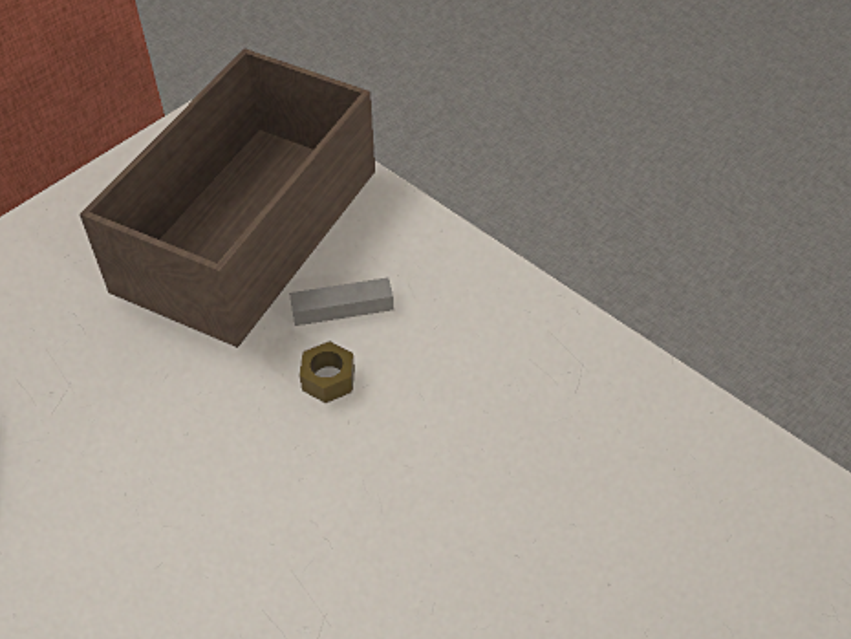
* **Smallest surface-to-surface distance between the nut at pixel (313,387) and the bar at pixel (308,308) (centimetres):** 4 centimetres
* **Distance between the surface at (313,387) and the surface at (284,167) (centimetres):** 25 centimetres
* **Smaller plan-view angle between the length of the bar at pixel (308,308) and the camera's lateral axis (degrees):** 11 degrees
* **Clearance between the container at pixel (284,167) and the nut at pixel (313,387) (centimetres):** 6 centimetres
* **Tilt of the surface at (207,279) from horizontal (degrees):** 90 degrees
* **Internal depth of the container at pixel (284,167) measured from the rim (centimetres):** 9 centimetres
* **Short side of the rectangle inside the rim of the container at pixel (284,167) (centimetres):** 11 centimetres
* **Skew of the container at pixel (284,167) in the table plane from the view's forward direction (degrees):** 28 degrees
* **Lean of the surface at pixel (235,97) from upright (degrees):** 0 degrees
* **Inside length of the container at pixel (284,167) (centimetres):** 21 centimetres
